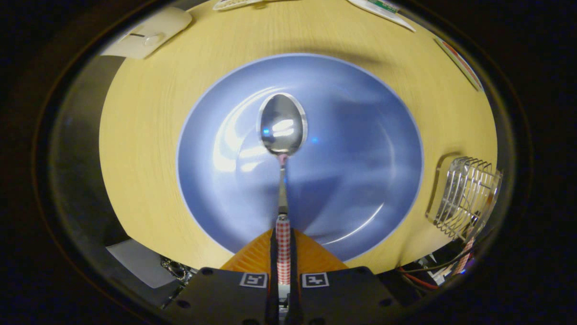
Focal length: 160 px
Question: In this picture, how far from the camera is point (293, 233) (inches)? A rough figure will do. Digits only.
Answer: 5

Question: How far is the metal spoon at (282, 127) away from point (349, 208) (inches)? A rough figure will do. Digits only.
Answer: 4

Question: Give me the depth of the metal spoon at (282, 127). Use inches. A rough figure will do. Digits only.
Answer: 5

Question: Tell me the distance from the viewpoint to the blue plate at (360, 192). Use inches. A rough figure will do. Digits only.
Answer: 5

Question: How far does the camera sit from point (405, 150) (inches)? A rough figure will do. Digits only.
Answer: 4

